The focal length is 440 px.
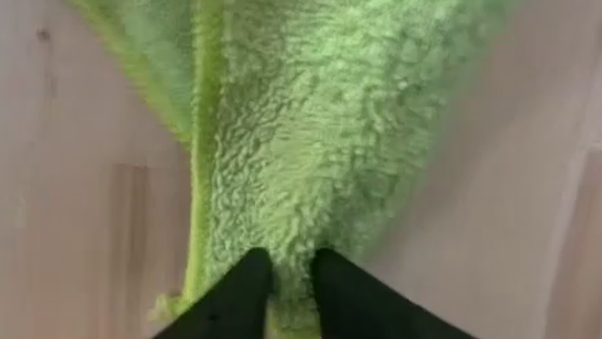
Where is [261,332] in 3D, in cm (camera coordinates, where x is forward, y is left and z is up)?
(7.3, 0.7, -2.8)

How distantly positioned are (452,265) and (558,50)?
64 mm

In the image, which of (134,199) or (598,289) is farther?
(598,289)

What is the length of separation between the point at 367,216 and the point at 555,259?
0.065 m

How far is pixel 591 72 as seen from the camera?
0.423 ft

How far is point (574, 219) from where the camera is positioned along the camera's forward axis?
135mm

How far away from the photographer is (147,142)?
10.0 centimetres

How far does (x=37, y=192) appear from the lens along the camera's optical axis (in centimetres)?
9.6

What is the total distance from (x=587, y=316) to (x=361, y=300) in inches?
4.14

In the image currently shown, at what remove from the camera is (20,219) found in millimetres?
96

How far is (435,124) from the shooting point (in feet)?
0.373

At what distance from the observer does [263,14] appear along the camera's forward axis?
3.86 inches

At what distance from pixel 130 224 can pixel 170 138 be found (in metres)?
0.023

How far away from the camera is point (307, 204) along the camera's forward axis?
0.103 metres

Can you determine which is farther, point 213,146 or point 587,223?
point 587,223

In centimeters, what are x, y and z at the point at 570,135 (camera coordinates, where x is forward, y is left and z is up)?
(13.0, -7.5, 0.9)

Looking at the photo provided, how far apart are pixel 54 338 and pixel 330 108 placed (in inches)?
3.46

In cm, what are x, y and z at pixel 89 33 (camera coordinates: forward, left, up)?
(9.4, 4.7, 3.0)

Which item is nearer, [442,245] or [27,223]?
[27,223]

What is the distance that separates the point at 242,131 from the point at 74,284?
5.5cm

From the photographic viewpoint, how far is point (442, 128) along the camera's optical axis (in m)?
0.116
